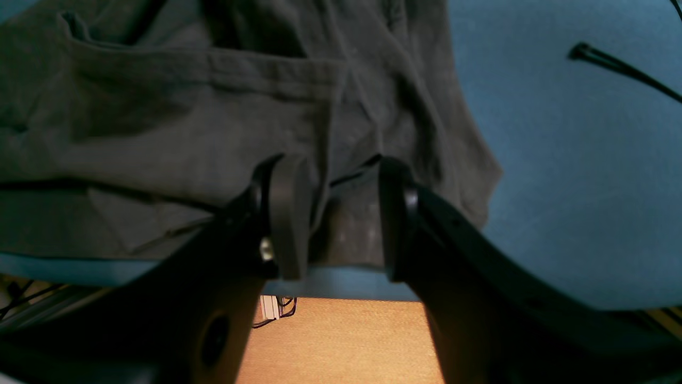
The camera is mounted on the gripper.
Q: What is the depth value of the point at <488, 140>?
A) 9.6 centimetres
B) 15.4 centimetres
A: B)
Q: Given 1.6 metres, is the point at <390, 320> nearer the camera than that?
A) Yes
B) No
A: A)
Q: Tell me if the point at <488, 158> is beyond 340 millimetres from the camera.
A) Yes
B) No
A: B)
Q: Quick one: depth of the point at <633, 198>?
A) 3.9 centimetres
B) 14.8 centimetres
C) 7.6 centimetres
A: B)
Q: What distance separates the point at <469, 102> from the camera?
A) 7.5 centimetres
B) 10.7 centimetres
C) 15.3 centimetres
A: C)
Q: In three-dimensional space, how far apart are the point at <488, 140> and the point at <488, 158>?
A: 1.1 centimetres
